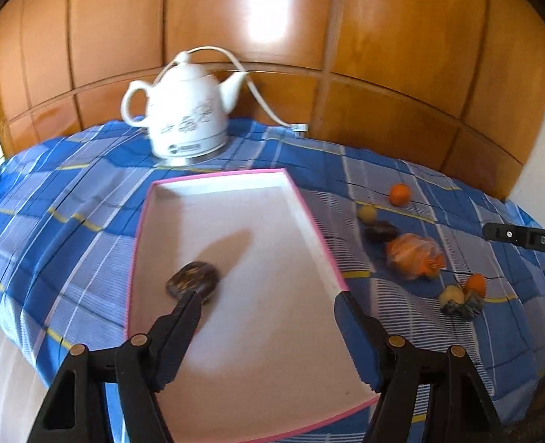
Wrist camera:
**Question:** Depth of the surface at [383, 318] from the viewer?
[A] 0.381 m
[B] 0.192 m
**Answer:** [B] 0.192 m

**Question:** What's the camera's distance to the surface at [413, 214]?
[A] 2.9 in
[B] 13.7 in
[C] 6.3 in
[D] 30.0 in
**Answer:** [B] 13.7 in

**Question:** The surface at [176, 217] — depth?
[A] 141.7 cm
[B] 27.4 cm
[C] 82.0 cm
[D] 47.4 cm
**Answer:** [B] 27.4 cm

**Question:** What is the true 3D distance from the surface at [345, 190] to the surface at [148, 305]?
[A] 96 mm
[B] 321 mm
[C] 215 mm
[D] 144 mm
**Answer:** [B] 321 mm

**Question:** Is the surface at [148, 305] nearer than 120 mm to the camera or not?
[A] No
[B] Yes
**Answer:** [A] No

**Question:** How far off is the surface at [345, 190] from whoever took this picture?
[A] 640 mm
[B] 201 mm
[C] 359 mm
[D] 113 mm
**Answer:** [C] 359 mm

